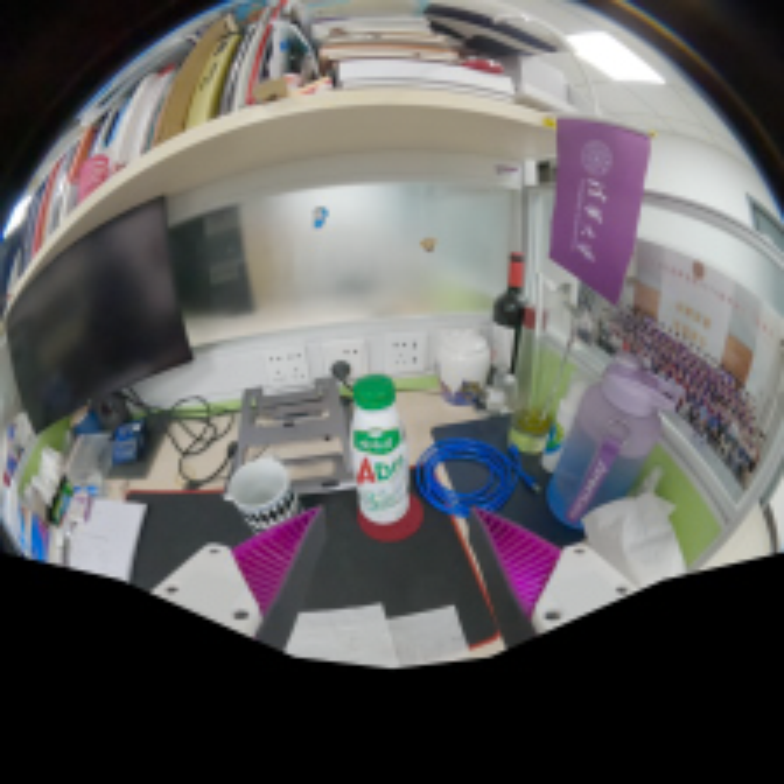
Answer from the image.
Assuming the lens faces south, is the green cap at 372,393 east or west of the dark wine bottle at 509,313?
east

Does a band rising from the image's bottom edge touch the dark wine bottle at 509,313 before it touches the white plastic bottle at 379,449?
no

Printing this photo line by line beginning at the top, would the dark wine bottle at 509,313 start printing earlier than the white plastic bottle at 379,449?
yes

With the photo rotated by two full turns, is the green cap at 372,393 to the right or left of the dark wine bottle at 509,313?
left

